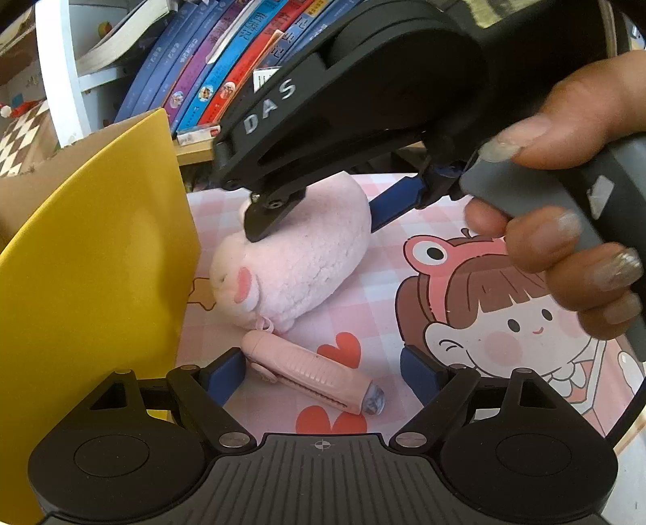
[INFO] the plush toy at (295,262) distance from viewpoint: 14.6 cm
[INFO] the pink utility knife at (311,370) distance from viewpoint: 13.5 cm
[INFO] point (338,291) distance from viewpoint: 19.7 cm
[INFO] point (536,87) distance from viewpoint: 6.4 cm
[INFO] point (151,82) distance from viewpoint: 27.5 cm
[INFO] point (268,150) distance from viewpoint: 8.4 cm
